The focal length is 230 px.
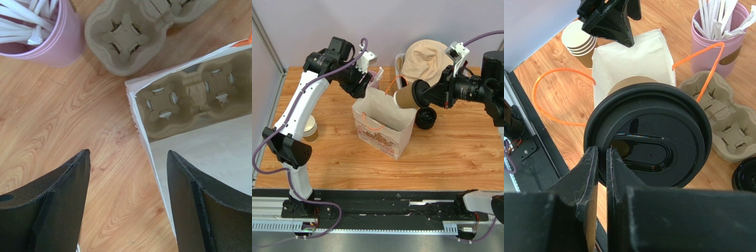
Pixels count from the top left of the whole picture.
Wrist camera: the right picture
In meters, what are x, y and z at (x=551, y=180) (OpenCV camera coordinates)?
(-0.218, 0.153, 0.604)

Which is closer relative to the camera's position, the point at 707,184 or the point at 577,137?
the point at 707,184

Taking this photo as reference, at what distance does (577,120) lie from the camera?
0.657 metres

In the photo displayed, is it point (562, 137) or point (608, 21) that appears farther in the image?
point (562, 137)

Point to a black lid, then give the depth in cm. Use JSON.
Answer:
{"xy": [648, 134], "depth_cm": 15.1}

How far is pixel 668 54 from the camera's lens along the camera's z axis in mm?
378

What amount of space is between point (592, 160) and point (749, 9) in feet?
2.361

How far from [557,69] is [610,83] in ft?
1.314

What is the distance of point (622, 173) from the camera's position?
0.315 ft

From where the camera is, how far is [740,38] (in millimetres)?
476

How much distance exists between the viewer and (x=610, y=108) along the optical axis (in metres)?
0.150

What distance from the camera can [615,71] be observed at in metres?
0.399

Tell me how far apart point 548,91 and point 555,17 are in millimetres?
312

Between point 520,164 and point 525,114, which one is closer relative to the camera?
point 520,164

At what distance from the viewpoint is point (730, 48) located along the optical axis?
0.489 metres

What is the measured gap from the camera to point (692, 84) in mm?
552

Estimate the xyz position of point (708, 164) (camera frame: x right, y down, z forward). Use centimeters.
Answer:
(17.5, 8.7, 53.9)

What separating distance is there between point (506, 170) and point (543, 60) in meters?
0.394
